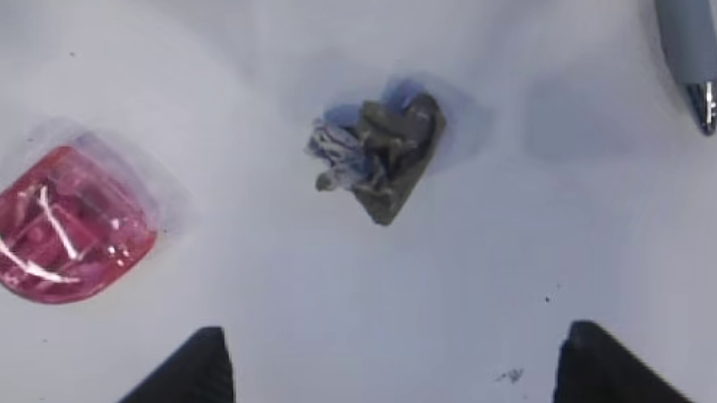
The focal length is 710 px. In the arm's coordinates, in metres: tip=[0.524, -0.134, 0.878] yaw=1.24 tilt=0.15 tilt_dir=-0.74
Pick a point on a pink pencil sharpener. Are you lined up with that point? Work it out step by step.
Pink pencil sharpener: pixel (65, 225)
Where the gripper would land: (398, 188)
Gap right in the picture: about -0.087 m
Gap up in the picture: about -0.020 m
Picture right, in the arm's axes = (cos(yaw), sin(yaw)) = (cos(1.24), sin(1.24)) = (0.325, 0.946)
Picture up, in the arm's axes = (-sin(yaw), cos(yaw)) = (-0.946, 0.325)
Move = gap right * picture right + gap up * picture up = -0.087 * (0.325, 0.946) + (-0.020) * (-0.946, 0.325) = (-0.009, -0.089) m
Goal = tip + move = (0.524, -0.134) + (-0.009, -0.089) = (0.515, -0.223) m
Length of the move = sqrt((-0.009)^2 + (-0.089)^2) = 0.089 m
Lined up (within 0.02 m)? 0.089 >= 0.02, so no
